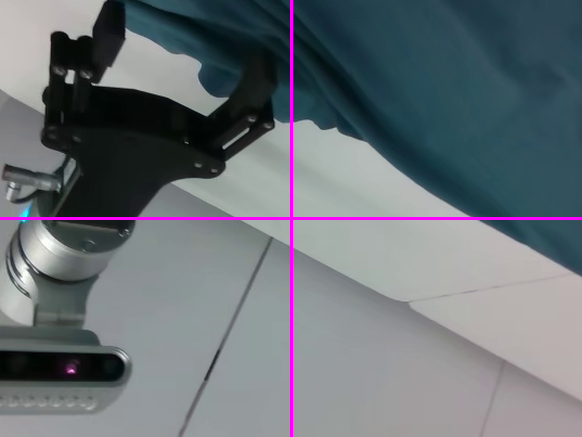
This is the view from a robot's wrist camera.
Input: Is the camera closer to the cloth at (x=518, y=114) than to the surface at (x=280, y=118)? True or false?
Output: True.
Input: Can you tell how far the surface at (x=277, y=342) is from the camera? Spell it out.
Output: Eight hundred twenty-seven millimetres.
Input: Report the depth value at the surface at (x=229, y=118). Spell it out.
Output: Three hundred eleven millimetres.
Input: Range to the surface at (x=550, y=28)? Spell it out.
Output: Three hundred thirty millimetres.
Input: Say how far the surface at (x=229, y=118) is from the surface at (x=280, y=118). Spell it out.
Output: Two hundred nineteen millimetres.
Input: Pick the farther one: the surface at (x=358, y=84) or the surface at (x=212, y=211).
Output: The surface at (x=212, y=211).
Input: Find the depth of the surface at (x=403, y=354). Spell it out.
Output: Eight hundred seventy-two millimetres.
